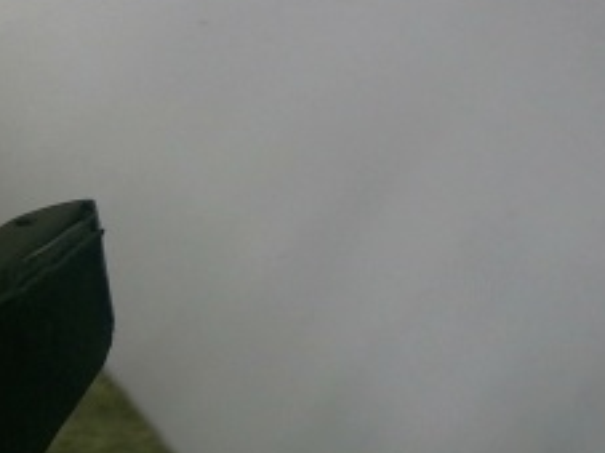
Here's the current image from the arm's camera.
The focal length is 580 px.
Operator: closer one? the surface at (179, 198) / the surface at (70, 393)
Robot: The surface at (70, 393)
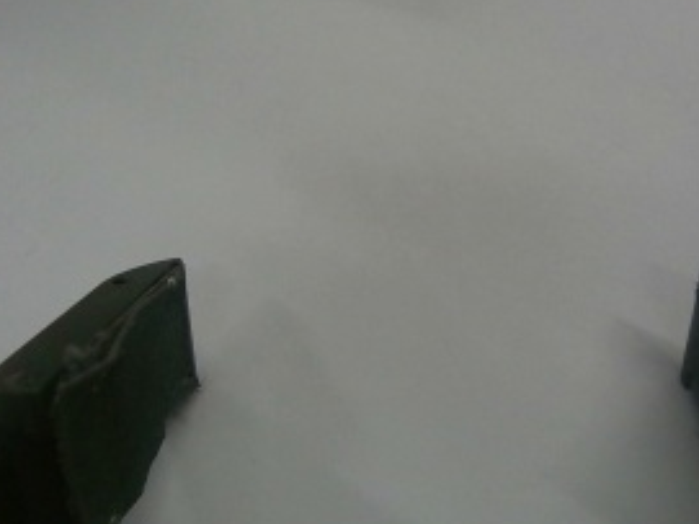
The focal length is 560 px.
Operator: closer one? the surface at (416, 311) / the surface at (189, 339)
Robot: The surface at (189, 339)
